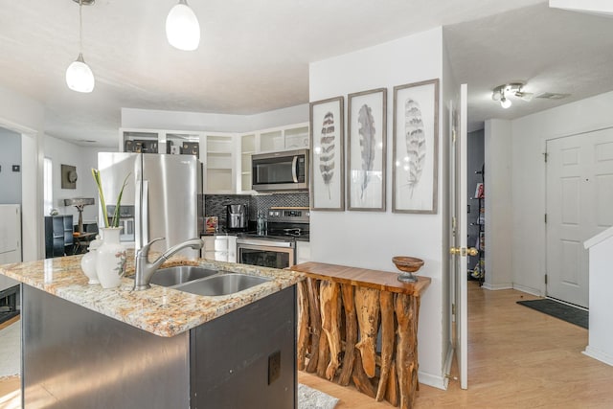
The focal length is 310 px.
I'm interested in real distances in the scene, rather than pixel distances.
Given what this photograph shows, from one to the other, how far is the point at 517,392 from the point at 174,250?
95.0 inches

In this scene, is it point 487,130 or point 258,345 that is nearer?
point 258,345

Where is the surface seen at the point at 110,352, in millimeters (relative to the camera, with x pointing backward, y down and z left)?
(-1229, 593, 783)

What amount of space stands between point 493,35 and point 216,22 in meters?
1.98

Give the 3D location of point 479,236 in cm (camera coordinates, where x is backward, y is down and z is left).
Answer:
(-495, 51, -278)

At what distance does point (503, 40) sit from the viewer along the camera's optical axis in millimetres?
2316

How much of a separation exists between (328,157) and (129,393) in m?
2.00

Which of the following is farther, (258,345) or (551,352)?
(551,352)

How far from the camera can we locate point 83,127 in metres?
5.32

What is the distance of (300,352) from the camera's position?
7.65 feet

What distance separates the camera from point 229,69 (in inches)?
113

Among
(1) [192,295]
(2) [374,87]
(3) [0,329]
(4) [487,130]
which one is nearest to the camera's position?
(1) [192,295]

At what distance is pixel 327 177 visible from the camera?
2.61 m

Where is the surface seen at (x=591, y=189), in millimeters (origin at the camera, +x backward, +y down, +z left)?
(-3604, -179, -3338)

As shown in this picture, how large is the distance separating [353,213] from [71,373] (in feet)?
6.40

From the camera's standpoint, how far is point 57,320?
4.87 feet

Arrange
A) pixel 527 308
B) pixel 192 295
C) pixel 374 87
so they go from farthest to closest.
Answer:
pixel 527 308, pixel 374 87, pixel 192 295

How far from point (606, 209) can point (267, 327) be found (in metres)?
4.15

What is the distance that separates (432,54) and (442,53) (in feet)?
0.20

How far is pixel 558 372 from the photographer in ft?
7.72

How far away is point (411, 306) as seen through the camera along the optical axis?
1.88 metres

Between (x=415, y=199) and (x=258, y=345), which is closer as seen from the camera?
(x=258, y=345)

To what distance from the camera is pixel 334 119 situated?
256 centimetres
